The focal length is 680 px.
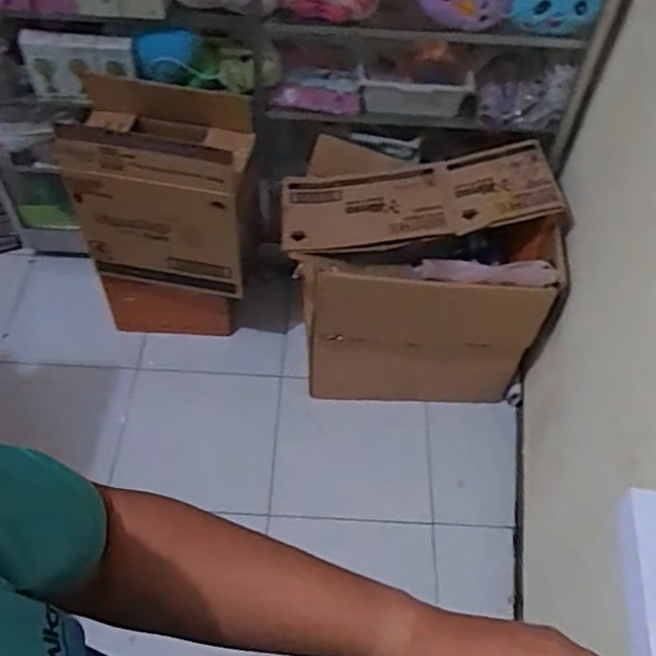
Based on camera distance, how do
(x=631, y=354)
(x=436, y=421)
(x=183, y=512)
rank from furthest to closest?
(x=436, y=421) → (x=631, y=354) → (x=183, y=512)

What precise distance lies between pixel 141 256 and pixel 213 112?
356 mm

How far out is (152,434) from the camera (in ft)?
5.816

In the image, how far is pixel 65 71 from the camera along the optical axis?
4.558 ft

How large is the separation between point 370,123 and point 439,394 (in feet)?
2.261

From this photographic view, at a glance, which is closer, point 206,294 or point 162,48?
point 162,48

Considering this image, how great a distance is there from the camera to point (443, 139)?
5.339 feet

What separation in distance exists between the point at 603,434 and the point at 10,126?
4.982 ft

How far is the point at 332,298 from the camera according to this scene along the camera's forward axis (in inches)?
57.51

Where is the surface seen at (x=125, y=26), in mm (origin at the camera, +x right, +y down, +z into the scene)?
(-395, -587, 1322)

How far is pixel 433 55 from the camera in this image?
1557mm

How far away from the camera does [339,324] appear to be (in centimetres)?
152.4

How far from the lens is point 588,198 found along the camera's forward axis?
1665 millimetres

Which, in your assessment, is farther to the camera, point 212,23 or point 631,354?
point 631,354

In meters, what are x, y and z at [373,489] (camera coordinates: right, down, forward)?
(0.112, 0.401, 1.688)

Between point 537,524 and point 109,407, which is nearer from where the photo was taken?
point 537,524

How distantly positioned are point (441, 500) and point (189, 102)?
107.5 centimetres

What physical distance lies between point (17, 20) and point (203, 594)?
4.205 feet

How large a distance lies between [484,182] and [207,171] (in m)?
0.628

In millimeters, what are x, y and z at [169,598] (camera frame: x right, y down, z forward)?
(-107, 183, 460)

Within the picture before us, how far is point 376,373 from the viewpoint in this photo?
1.668 metres

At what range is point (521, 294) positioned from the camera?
143.2cm

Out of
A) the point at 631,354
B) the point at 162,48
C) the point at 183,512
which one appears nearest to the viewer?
the point at 183,512
